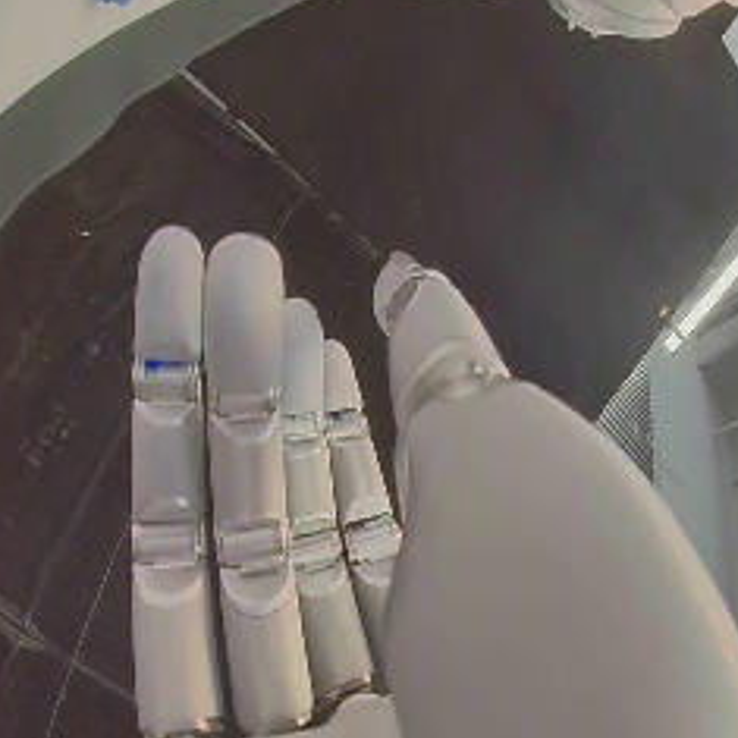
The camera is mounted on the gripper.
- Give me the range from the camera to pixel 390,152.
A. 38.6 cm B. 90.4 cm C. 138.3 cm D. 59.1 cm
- B
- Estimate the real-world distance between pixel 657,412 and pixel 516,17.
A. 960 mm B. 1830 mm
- B
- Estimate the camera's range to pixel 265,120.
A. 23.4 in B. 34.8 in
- B
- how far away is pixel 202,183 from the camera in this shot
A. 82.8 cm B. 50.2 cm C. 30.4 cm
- A
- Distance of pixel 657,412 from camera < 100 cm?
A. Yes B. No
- B
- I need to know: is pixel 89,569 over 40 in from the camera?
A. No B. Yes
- A
